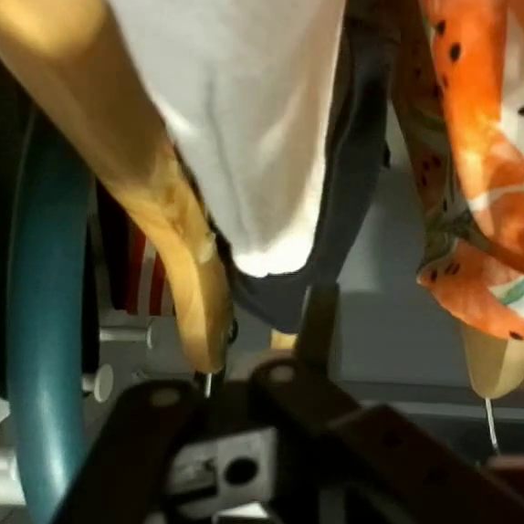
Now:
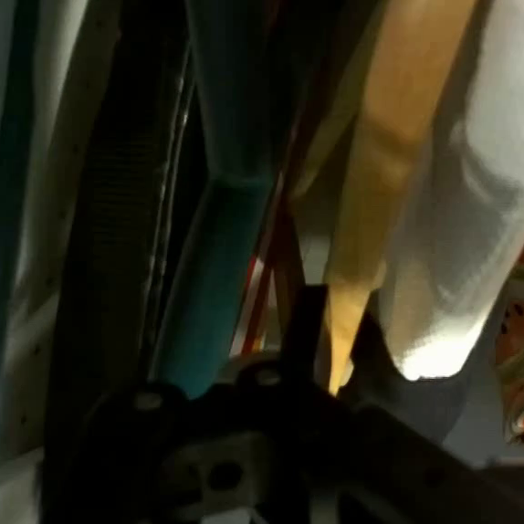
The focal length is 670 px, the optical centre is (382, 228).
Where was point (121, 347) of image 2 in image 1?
hidden
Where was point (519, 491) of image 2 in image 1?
on the gripper
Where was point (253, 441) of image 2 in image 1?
on the gripper
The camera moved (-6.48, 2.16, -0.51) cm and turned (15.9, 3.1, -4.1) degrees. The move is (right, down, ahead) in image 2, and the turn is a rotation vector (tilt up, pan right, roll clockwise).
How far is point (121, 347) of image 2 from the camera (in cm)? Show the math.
Same point in image 1: hidden, so can't triangulate
Depth ≈ 27.0 cm
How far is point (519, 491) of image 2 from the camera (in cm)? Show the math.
Same point in image 1: it moves with the camera, so can't triangulate
Depth ≈ 9.0 cm
